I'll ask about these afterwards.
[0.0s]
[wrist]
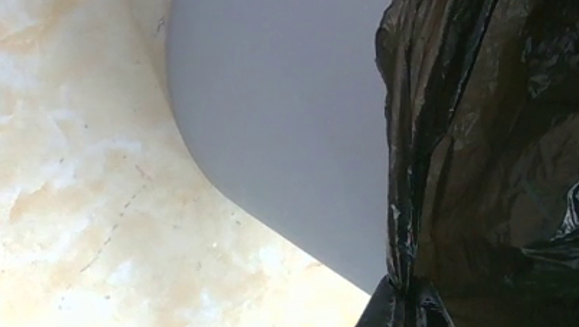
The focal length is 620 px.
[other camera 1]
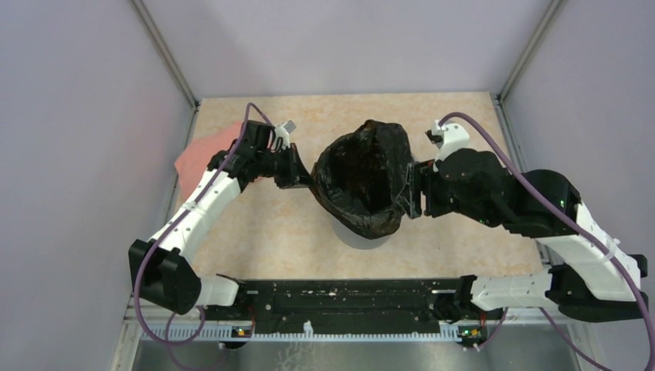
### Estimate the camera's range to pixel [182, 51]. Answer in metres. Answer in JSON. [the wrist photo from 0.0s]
{"estimate_m": 0.303}

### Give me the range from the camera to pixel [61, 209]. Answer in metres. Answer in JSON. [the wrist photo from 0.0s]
{"estimate_m": 0.302}

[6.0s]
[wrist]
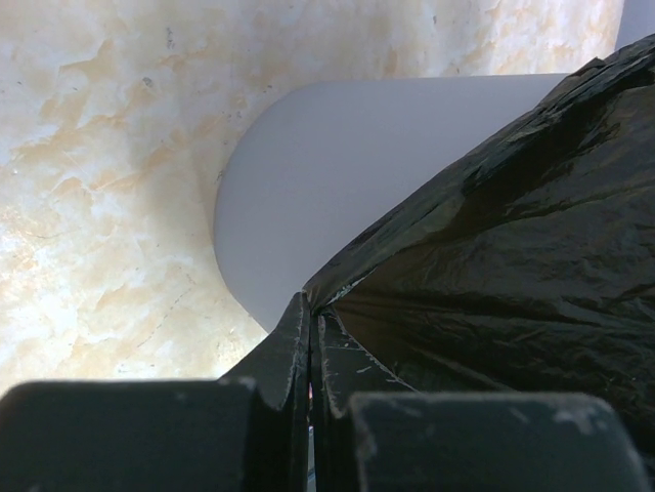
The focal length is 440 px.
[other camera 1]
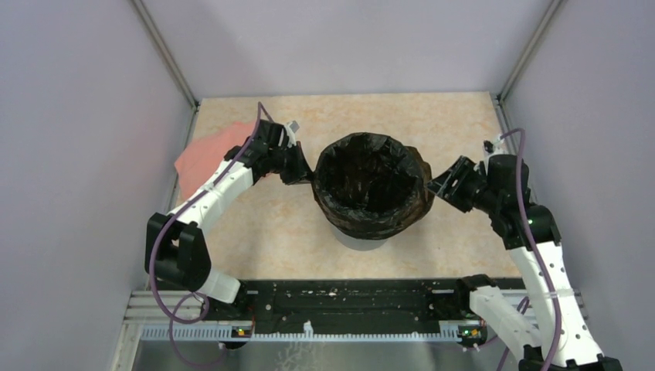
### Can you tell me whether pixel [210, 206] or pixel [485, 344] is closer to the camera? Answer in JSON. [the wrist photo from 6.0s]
{"estimate": "pixel [485, 344]"}

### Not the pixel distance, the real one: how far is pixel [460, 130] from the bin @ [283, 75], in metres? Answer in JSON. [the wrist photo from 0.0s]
{"estimate_m": 0.130}

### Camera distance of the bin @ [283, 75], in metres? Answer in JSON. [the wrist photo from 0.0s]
{"estimate_m": 0.256}

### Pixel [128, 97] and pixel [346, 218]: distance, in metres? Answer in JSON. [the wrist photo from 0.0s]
{"estimate_m": 0.125}

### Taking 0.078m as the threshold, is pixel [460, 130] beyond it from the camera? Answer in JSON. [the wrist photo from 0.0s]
{"estimate": true}

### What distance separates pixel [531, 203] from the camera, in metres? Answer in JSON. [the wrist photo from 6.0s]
{"estimate_m": 0.144}

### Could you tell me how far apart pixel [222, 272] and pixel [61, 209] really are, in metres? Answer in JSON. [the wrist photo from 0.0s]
{"estimate_m": 0.093}

